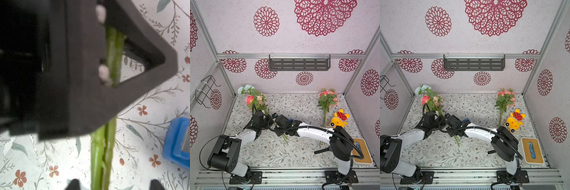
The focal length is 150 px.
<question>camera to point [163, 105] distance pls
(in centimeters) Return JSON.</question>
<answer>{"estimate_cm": 19.0}</answer>
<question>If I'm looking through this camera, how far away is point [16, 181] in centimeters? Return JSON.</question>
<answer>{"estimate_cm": 20.4}</answer>
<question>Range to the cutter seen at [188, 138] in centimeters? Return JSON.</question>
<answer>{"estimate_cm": 13.7}</answer>
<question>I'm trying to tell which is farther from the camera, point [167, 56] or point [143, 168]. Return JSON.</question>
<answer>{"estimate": "point [143, 168]"}</answer>
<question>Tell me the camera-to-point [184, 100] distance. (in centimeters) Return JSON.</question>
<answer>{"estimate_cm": 18.6}</answer>
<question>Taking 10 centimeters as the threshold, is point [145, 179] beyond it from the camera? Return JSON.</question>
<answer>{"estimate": true}</answer>
